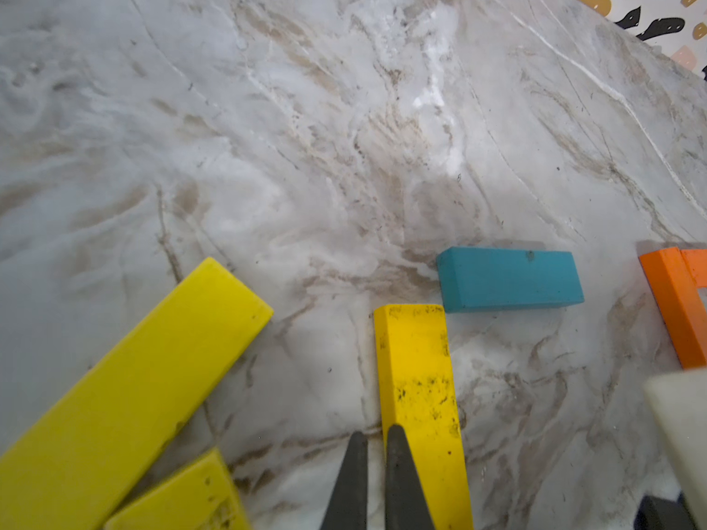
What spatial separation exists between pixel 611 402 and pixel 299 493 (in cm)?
18.7

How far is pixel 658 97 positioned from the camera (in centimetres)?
33.2

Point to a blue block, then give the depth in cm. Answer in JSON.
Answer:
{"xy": [508, 277], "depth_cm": 15.7}

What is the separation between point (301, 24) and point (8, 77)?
12.7cm

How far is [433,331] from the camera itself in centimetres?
13.4

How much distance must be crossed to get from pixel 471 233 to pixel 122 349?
16.5 centimetres

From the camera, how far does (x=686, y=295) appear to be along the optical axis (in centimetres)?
21.5

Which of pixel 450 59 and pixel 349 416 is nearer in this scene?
pixel 349 416

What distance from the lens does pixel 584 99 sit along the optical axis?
10.61 inches

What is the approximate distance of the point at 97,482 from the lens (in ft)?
0.29

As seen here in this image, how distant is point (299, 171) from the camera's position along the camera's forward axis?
0.15m

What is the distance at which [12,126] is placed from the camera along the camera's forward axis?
0.12 metres

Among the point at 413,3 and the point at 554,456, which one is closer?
the point at 554,456

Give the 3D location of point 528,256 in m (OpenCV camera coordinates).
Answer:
(0.096, -0.004, 0.167)

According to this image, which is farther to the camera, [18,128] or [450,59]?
[450,59]

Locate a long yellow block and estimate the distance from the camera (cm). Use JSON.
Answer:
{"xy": [121, 395], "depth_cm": 9.3}

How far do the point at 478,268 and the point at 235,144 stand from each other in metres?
0.13

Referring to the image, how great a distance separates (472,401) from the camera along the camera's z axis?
0.15 m

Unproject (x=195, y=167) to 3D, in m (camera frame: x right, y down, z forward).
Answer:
(-0.065, -0.038, 0.133)
